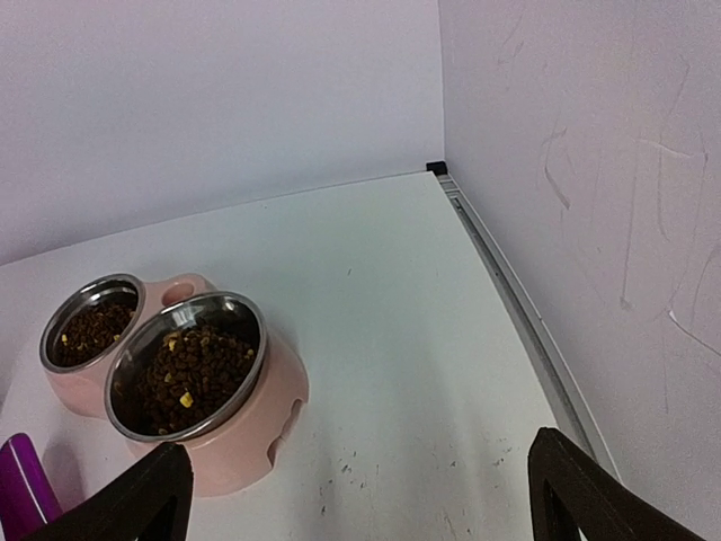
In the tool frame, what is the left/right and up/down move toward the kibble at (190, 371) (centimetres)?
The alignment correction needed for the kibble at (190, 371) in the gripper's frame is 11.8 cm left and 9.6 cm down.
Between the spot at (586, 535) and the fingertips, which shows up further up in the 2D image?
The fingertips are further up in the 2D image.
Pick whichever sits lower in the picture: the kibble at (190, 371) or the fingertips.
In the picture, the fingertips appear lower than the kibble at (190, 371).
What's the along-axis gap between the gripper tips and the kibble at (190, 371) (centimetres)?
The fingertips would draw even with the kibble at (190, 371) after a forward move of 14.5 cm.
